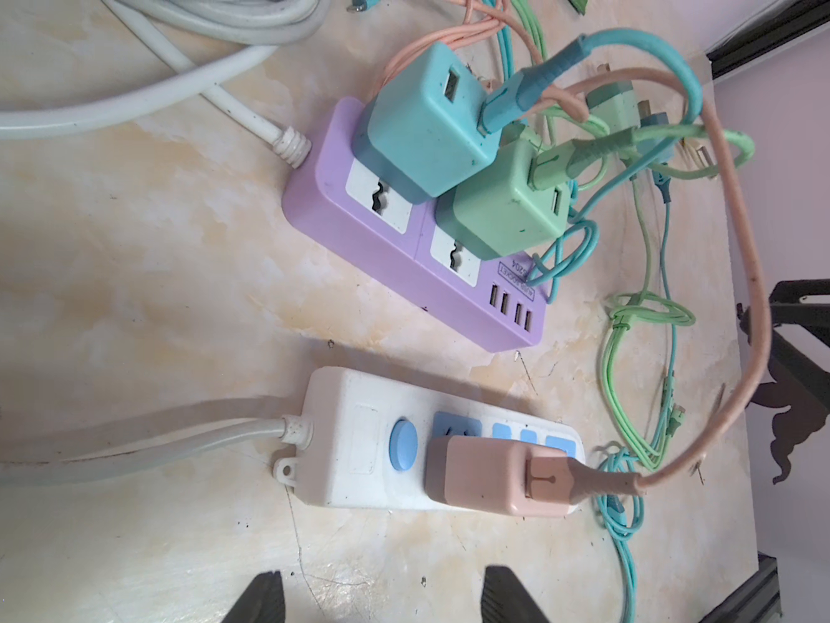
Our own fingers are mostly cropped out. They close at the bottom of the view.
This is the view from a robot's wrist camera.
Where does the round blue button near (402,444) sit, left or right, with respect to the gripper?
Right.
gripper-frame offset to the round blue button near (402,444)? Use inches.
0.4 inches right, 0.9 inches down and 3.2 inches forward.
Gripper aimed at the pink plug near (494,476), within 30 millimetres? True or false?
False.
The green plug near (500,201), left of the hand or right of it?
Right.
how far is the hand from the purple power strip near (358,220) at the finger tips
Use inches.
Approx. 5.2 inches.
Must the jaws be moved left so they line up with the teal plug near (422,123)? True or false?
False.
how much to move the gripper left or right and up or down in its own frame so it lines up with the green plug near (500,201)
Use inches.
2.0 inches right and 2.5 inches up.
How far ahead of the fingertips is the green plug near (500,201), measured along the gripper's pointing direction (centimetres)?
Approx. 12.0 centimetres.
